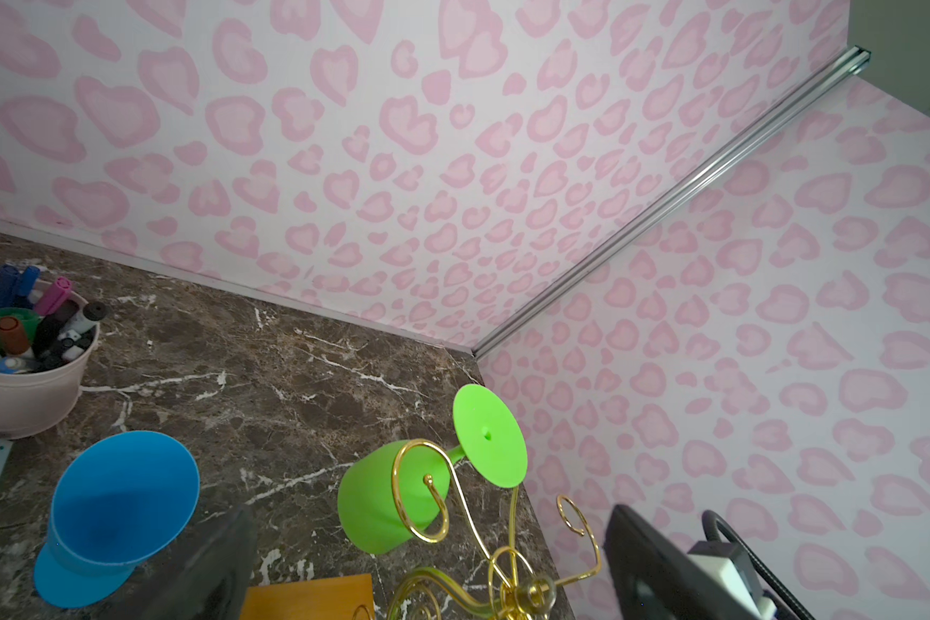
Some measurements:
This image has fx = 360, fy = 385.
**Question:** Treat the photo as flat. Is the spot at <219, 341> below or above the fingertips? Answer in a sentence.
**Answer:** The spot at <219, 341> appears above the fingertips in the photo.

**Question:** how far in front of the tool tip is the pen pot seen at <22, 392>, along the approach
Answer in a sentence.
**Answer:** The forward offset of the pen pot seen at <22, 392> from the gripper's fingertips along the gripper's axis is 17.7 centimeters.

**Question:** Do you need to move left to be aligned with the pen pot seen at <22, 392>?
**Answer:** yes

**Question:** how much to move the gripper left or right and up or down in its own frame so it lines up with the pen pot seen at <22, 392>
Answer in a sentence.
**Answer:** In the gripper's own frame, pointing the fingers straight at the pen pot seen at <22, 392> calls for a shift of 33.8 centimeters left and 9.7 centimeters down.

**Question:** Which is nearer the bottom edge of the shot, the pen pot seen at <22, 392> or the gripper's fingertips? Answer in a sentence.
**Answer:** The gripper's fingertips are nearer the bottom of the shot than the pen pot seen at <22, 392>.

